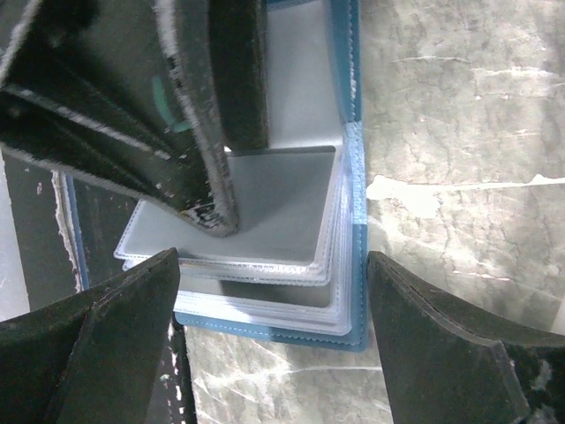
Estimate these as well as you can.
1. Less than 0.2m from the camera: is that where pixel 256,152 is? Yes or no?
yes
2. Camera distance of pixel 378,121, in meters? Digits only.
0.157
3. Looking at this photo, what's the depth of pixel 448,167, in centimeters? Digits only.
14.9
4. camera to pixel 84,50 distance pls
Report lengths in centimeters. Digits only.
9.2
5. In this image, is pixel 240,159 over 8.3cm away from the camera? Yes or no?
yes
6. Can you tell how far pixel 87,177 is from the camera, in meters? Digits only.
0.116
